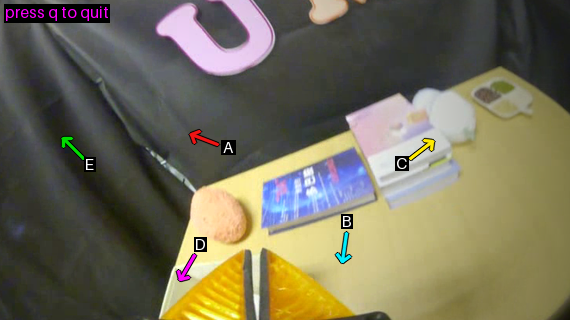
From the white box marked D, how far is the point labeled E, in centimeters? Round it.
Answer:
64 centimeters
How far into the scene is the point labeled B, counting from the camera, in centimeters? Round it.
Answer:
45 centimeters
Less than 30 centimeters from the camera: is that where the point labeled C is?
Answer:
no
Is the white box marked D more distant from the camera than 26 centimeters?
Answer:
yes
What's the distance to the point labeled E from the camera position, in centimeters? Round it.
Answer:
58 centimeters
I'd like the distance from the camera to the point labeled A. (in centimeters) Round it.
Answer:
85 centimeters
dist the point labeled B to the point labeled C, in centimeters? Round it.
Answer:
32 centimeters
